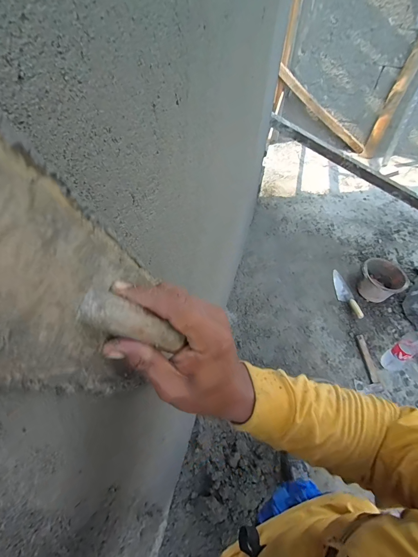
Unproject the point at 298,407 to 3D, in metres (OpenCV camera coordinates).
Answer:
(0.087, 0.125, 0.287)

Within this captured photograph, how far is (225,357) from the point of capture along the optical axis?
0.237 meters

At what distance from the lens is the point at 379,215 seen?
7.081ft

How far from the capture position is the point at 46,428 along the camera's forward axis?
185mm

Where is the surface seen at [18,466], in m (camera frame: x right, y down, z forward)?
(-0.107, 0.105, 0.166)

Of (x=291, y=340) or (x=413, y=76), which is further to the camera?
(x=413, y=76)

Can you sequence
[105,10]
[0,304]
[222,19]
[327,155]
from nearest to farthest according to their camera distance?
[0,304]
[105,10]
[222,19]
[327,155]

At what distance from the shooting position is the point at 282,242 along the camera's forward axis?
2.019m

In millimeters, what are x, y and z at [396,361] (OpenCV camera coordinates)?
(915, 405, 1448)

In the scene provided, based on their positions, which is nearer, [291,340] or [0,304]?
[0,304]

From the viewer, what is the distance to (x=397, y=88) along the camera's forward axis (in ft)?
7.183

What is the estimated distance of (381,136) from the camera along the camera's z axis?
7.858 ft

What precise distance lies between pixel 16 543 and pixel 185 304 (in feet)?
0.601

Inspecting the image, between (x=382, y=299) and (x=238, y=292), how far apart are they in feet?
2.620

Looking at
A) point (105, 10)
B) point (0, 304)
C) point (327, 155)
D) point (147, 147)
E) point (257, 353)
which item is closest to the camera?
point (0, 304)

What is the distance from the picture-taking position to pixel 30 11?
0.109 metres

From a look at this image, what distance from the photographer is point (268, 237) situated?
2032 mm

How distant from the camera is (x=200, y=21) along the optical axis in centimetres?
28.2

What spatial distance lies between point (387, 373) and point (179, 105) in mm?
1611

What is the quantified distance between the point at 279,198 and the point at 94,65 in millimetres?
2284

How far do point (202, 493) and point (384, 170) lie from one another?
8.626ft

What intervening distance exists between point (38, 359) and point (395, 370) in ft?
5.570

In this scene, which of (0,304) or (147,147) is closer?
(0,304)
